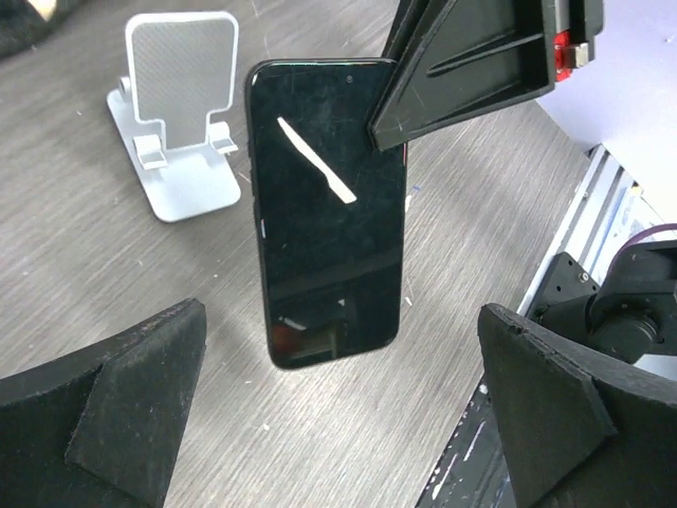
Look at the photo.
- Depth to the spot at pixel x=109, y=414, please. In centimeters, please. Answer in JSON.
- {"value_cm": 8.9}
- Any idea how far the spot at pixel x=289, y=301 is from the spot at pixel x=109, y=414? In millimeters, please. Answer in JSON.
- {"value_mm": 126}
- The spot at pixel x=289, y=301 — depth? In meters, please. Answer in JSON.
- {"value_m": 0.213}
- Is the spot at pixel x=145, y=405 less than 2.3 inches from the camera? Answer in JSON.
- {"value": false}
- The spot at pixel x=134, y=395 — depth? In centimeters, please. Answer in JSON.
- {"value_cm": 10.0}
